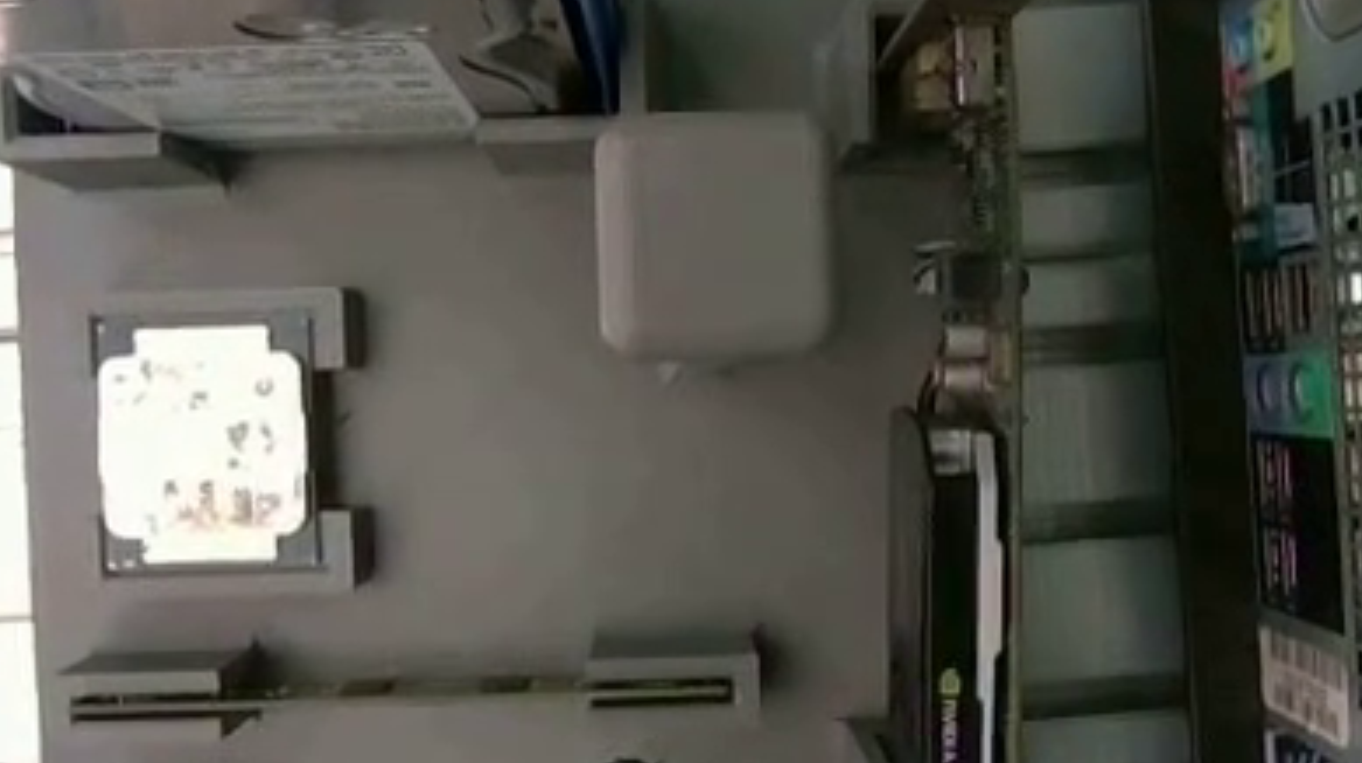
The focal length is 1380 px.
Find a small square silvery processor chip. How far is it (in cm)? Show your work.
Pixel: (201, 414)
Opposite edges: (206, 327), (206, 565)
Span in pixels = 565 − 327 = 238 px
True span ≈ 5.0 cm
Distance from the camera = focal length × true span / span in pixels = 1380 × 5.0 / 238 = 29.0 cm
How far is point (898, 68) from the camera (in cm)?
26.1
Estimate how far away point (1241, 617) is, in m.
0.295
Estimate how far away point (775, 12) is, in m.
0.300
